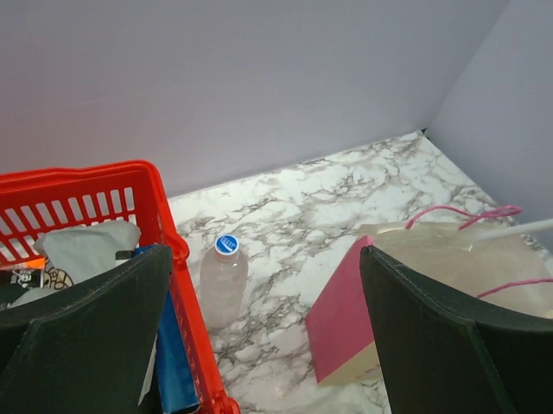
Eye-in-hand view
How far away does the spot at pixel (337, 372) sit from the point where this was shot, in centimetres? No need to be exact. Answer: 45 centimetres
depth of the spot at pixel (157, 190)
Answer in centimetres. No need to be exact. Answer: 40 centimetres
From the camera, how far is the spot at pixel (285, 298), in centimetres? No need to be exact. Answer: 60 centimetres
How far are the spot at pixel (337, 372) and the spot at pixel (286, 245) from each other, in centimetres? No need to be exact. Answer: 27 centimetres
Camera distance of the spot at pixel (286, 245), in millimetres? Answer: 667 millimetres
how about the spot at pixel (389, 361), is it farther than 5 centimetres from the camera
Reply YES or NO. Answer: YES
